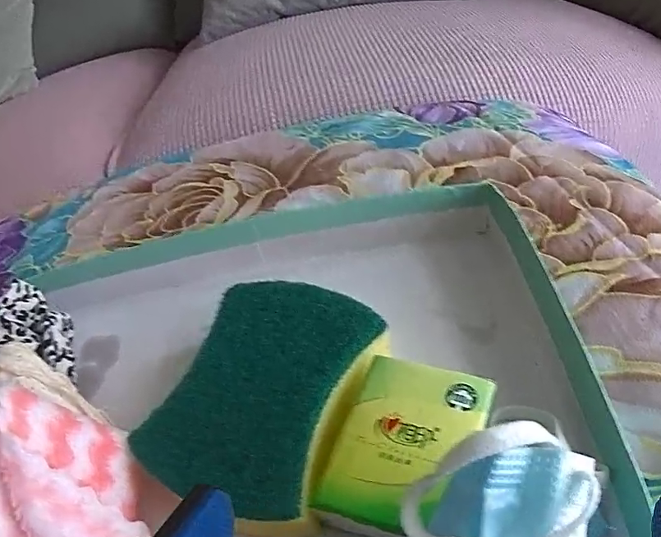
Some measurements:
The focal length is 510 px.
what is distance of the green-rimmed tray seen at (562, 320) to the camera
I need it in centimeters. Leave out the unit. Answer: 18.0
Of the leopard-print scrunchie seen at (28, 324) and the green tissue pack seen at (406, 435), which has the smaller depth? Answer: green tissue pack
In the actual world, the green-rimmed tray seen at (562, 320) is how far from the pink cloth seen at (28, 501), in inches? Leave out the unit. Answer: 8.0
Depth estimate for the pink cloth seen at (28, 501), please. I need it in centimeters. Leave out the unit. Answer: 13.0
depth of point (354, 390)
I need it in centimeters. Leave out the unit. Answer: 17.7
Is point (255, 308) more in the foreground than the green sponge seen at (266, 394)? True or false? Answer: false
